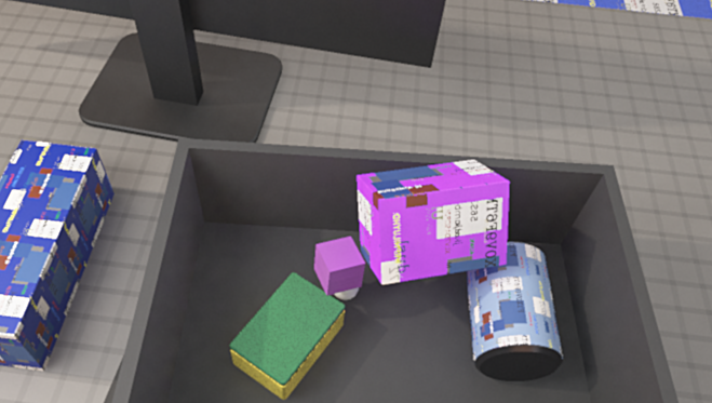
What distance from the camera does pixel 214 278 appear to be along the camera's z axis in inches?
24.64

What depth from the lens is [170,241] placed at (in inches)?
20.61

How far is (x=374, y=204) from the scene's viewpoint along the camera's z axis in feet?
1.698

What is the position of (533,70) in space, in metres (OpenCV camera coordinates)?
(0.233, -0.172, 0.856)

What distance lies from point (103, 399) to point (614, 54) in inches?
30.08

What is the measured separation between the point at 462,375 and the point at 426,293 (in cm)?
8.9

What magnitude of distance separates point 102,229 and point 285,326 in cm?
24.2

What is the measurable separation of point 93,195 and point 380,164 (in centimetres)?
29.2

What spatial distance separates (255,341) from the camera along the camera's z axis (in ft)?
1.791

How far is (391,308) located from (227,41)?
0.444 meters

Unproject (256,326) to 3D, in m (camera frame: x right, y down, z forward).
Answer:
(-0.088, 0.111, 0.555)

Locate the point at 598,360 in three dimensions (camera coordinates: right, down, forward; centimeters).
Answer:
(21.4, 14.1, 57.1)

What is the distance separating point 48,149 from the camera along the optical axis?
619 millimetres

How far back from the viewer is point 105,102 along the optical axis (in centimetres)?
75.4

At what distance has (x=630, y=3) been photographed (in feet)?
6.821

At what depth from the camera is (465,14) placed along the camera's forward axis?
0.919m

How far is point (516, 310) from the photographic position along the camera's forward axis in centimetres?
54.7
